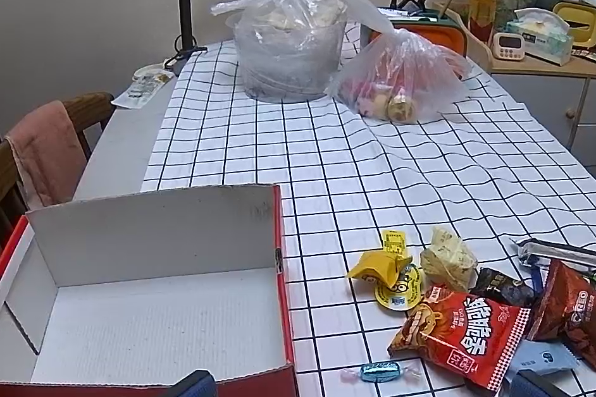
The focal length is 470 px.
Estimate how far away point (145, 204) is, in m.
0.43
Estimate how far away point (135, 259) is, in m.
0.47
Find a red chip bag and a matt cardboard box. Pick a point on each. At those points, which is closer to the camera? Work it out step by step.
Red chip bag: at (462, 332), depth: about 41.2 cm
Matt cardboard box: at (114, 295), depth: about 46.4 cm
Depths: 41.2 < 46.4
Closer to the camera: red chip bag
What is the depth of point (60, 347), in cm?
40.8
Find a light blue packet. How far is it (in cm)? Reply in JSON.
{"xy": [540, 355], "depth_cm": 40.8}
